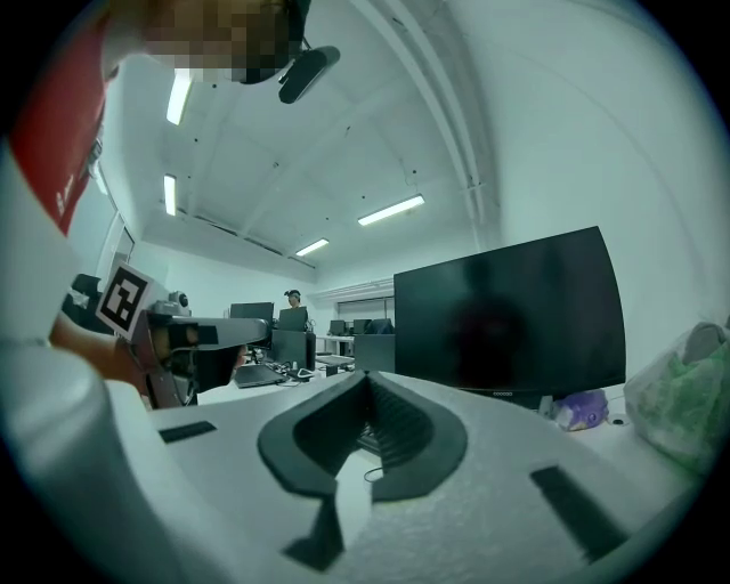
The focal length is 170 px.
> Which is closest to the camera between point (387, 228) and point (297, 257)?
1. point (297, 257)
2. point (387, 228)
2
> camera to point (249, 235) distance pls
1. 13.6 feet
2. 6.7 feet
1
> Kindly provide the distance between point (388, 156) and point (387, 228).
1. 3.1 feet
2. 6.2 feet
2
> Checking: how far is point (388, 156) from my camera right now?
1. 34.1 feet
2. 7.5 feet
3. 3.5 feet
4. 16.0 feet
2
> In this picture, how far from the camera is point (282, 305)?
1. 16.2 feet
2. 7.5 feet
1
> is the camera less than 0.5 feet away from point (494, 262)
1. No
2. Yes
1
> In this picture, how far from the camera is point (295, 143)?
1. 6.6 feet
2. 0.7 feet
3. 1.4 feet
4. 3.1 feet
1
> Quick check: how far is point (297, 257) from point (249, 235)?
1. 5.6 feet
2. 24.0 feet
3. 11.6 feet
4. 2.7 feet
1
